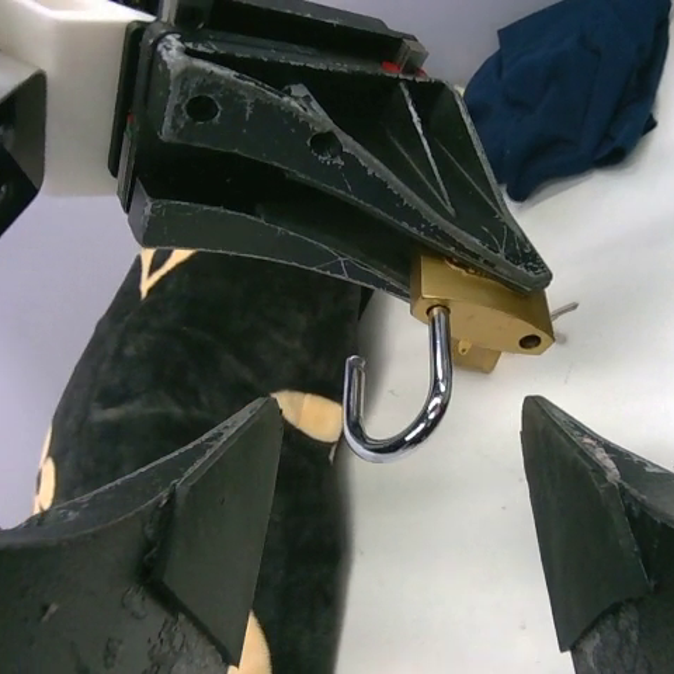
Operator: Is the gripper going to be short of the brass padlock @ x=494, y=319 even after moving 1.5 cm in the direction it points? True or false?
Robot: True.
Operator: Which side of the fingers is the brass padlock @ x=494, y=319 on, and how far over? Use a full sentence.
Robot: The arm's lateral step to align the jaws with the brass padlock @ x=494, y=319 is 2.9 cm right.
